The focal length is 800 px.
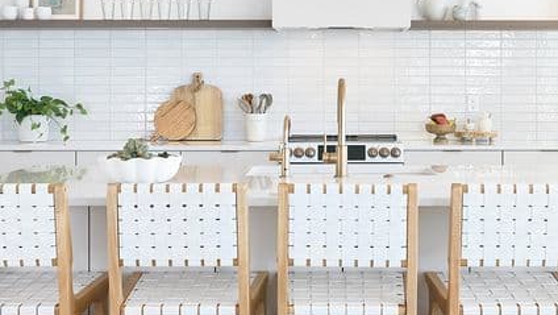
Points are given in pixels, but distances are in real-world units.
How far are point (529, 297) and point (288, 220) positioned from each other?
0.77m

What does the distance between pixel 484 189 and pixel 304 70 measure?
339cm

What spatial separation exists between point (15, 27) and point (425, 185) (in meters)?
3.79

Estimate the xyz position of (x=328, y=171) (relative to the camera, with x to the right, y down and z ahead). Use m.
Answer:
(0.25, 0.07, 3.96)

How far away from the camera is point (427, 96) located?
5544mm

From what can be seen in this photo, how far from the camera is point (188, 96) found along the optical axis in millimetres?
5621

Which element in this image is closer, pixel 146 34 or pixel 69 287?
pixel 69 287

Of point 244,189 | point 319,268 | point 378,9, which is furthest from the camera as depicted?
point 378,9

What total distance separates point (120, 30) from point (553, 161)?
3077 mm

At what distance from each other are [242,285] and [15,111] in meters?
3.52

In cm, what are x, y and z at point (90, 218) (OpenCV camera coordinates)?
(-66, 21, 290)

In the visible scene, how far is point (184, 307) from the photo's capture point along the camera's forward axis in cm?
243

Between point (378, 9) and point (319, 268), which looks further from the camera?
point (378, 9)

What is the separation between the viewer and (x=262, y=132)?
5.53m

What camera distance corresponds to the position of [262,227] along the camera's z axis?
111 inches

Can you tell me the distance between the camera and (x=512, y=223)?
2327 millimetres

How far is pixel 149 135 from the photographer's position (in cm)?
566

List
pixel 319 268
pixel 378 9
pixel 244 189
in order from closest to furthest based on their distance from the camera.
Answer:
pixel 244 189 < pixel 319 268 < pixel 378 9

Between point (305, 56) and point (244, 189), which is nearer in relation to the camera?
point (244, 189)

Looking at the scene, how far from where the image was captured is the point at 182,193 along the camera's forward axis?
2369mm

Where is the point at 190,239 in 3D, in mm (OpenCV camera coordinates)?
(-254, 235, 2389)

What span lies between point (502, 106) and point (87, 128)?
2911 millimetres

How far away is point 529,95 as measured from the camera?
18.0 ft
